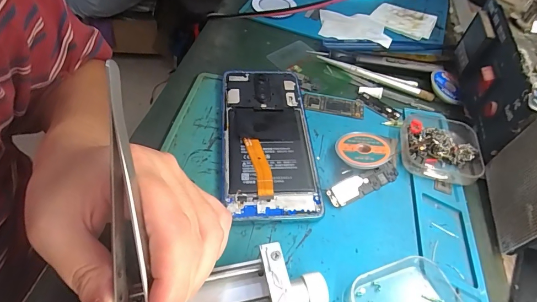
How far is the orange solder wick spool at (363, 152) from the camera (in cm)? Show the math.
Edges: (334, 147), (392, 154)
Physical size across the view ≈ 4.9 cm
Size in the image = sqrt((392 - 334)^2 + (154 - 147)^2) = 58 px
Focal length ≈ 330 px
Depth = focal length * physical size / size in the image = 330 * 4.9 / 58 = 27.9 cm
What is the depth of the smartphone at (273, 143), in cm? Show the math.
Edges: (270, 71), (274, 220)
Physical size across the view ≈ 12.9 cm
Size in the image = sqrt((274 - 270)^2 + (220 - 71)^2) = 149 px
Depth = focal length * physical size / size in the image = 330 * 12.9 / 149 = 28.6 cm
